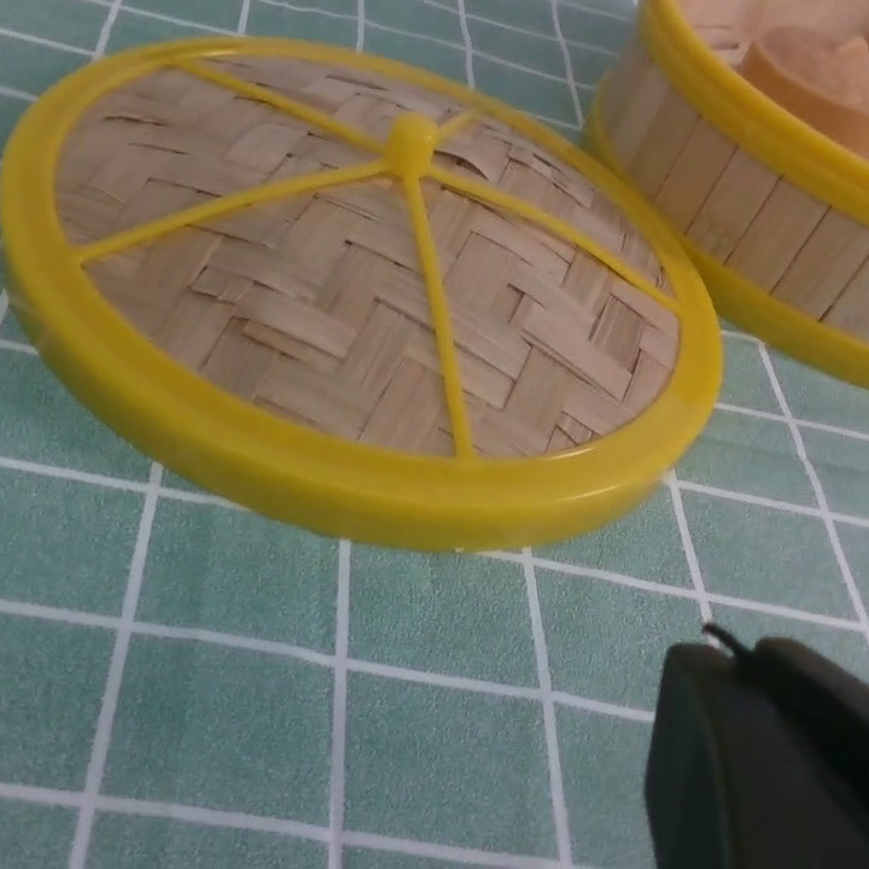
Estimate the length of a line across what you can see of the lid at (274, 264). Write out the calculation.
Real span ≈ 20.5 cm
Opposite edges: (5, 153), (694, 438)
Span in the image = √((694 - 5)² + (438 - 153)²) = 746 px
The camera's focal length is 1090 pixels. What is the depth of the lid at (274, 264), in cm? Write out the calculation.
Distance = focal length · real span / span in the image = 1090 · 20.5 / 746 = 30.0 cm
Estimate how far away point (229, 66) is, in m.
0.357
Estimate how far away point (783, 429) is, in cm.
33.9
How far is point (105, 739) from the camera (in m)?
0.212
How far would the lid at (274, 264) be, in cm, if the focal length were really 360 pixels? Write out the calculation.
Distance = focal length · real span / span in the image = 360 · 20.5 / 746 = 9.9 cm
